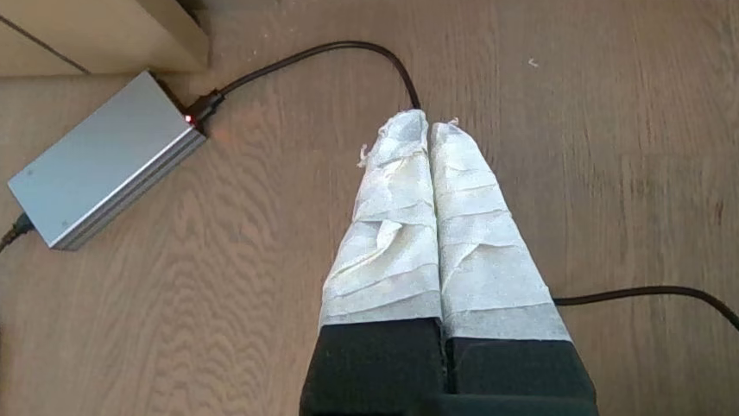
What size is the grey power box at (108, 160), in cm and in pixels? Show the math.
Actual size ≈ 21.7 cm
Endpoints: (33, 222), (177, 105)
Apparent size = √((177 - 33)² + (222 - 105)²) = 186 px
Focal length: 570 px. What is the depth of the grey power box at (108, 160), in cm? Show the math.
Distance from the camera = focal length · actual size / apparent size = 570 · 21.7 / 186 = 66.5 cm
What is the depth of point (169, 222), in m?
0.707
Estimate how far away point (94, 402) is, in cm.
66.6
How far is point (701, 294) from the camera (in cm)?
63.4
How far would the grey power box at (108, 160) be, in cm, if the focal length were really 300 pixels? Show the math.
Distance from the camera = focal length · actual size / apparent size = 300 · 21.7 / 186 = 35.0 cm
